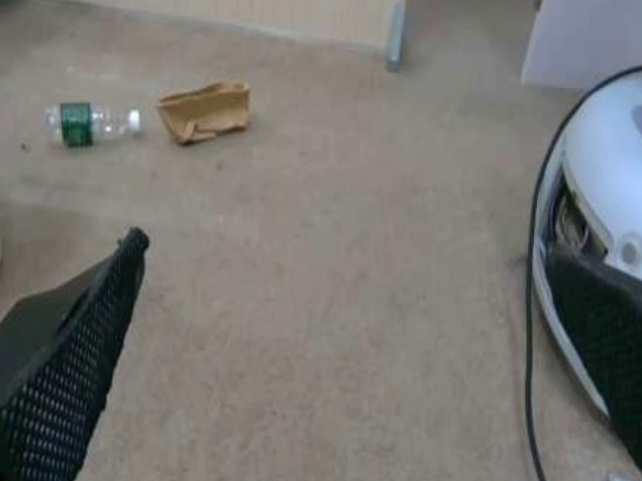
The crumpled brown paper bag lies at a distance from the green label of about 22.6 centimetres.
